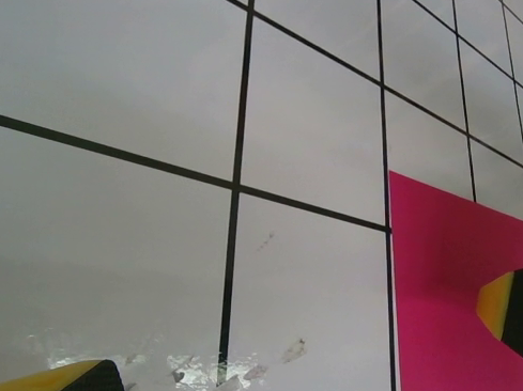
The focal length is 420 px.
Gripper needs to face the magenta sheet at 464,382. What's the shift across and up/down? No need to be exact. Move the gripper 9 cm right and 13 cm down.
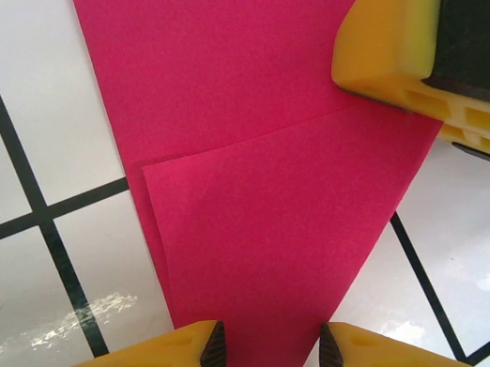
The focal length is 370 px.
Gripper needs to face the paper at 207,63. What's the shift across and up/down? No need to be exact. Move the gripper 2 cm left and 6 cm up.
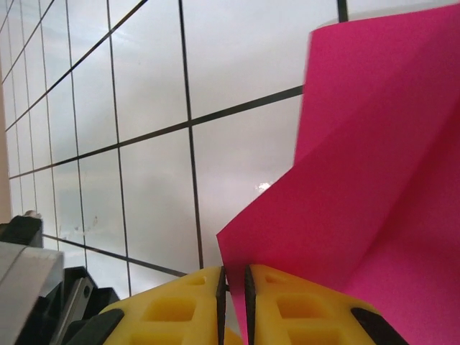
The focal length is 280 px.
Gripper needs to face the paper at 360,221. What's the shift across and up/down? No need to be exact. Move the gripper 5 cm right and 1 cm up.
